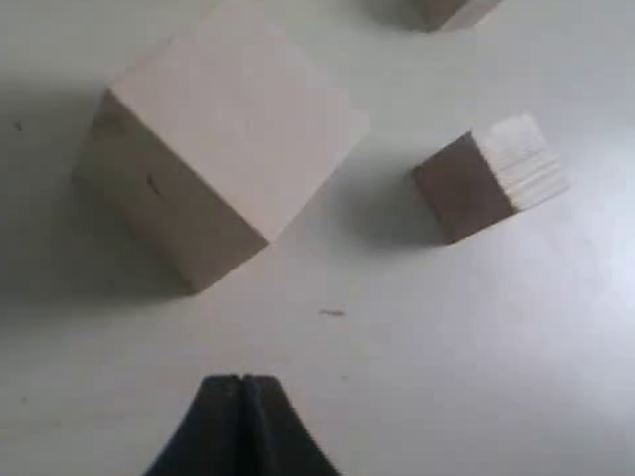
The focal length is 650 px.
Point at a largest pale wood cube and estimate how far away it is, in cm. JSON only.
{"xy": [217, 139], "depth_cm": 23.6}
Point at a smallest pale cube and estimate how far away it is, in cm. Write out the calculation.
Pixel: (498, 172)
Opposite edges: (468, 132), (509, 215)
Size in pixels = sqrt((509 - 468)**2 + (215 - 132)**2) = 93 px
Actual size ~ 4.7 cm
Distance = focal length * actual size / size in pixels = 650 * 4.7 / 93 = 32.8 cm
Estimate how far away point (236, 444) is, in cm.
9.3
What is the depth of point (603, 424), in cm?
36.7
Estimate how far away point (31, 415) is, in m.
0.255
